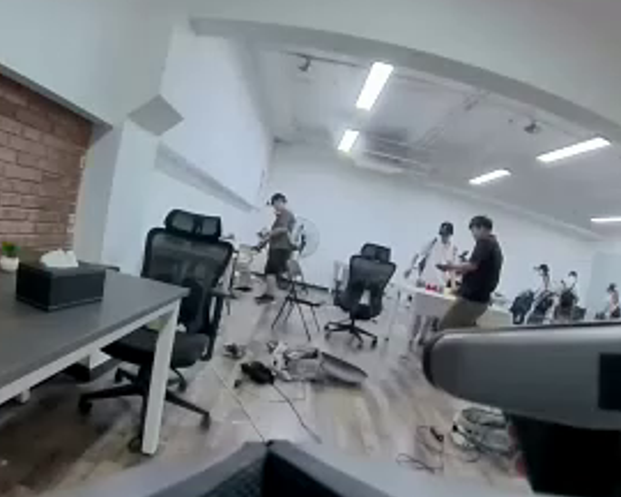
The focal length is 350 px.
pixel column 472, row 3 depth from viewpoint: 1.69 m
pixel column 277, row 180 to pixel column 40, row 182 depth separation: 4.15 m
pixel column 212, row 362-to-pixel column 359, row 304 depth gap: 1.40 m
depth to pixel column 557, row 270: 5.41 m
